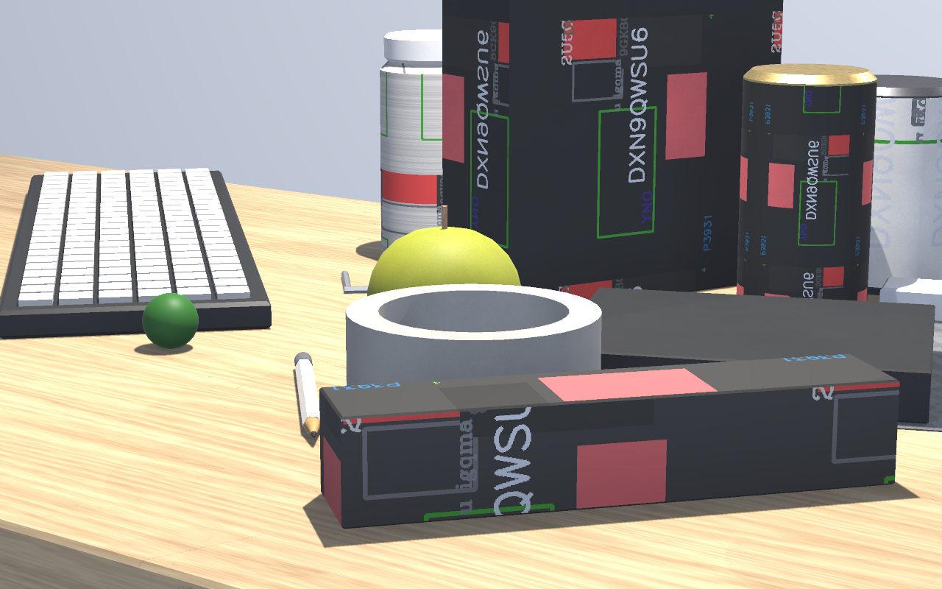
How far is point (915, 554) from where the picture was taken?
64.5cm

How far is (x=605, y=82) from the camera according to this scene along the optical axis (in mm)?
988

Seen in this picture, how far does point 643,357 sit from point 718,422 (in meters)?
0.124

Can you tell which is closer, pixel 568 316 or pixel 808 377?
pixel 808 377

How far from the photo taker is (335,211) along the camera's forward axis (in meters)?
1.289

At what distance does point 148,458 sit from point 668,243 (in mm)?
371

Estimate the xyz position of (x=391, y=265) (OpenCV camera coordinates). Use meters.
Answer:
(-0.035, -0.013, 0.855)

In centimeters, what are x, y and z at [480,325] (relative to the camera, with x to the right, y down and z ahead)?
(0.4, 1.3, 81.9)

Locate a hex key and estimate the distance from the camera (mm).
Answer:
(348, 285), 1043 mm

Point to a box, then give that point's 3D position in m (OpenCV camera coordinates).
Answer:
(604, 438), at (0.047, 0.050, 0.685)

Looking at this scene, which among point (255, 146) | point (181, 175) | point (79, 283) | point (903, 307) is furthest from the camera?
point (255, 146)

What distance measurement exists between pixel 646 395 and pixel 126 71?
11.371ft

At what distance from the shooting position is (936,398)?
833 mm

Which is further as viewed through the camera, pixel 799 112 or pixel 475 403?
pixel 799 112

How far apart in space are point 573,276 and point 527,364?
0.268 meters

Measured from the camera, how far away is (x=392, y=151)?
1098 mm

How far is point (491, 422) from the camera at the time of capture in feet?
2.209

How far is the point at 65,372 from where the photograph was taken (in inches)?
34.50

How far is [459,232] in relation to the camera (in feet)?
2.836
